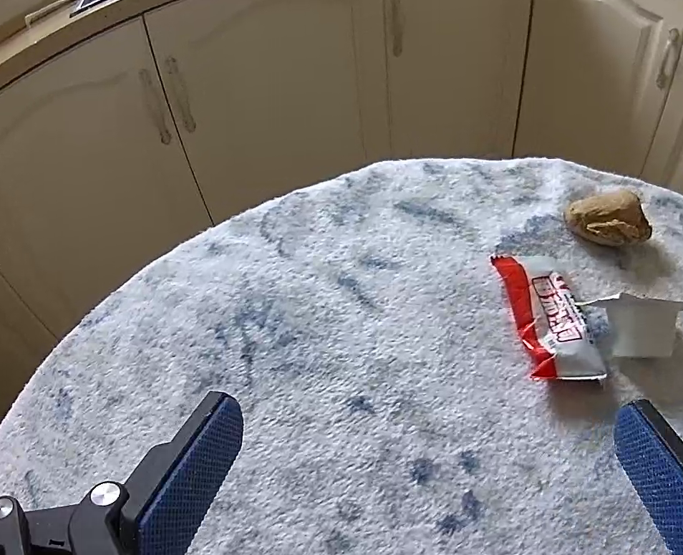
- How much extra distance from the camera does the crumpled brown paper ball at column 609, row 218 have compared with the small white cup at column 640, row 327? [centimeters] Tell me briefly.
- 3.8 cm more distance.
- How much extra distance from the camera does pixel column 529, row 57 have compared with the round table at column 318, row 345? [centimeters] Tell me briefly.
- 77.8 cm more distance.
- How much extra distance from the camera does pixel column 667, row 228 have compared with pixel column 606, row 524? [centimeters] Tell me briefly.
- 8.5 cm more distance.
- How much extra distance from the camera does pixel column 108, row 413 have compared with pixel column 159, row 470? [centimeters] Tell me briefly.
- 10.6 cm more distance.
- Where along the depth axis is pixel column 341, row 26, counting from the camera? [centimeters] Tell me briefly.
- 71.7 cm, roughly.
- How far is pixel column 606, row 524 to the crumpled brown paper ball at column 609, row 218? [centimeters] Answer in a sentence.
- They're about 14.9 cm apart.
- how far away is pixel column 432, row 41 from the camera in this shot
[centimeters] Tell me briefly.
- Roughly 82.4 cm.
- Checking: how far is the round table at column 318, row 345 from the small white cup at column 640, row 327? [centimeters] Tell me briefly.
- Looks like 14.1 cm.
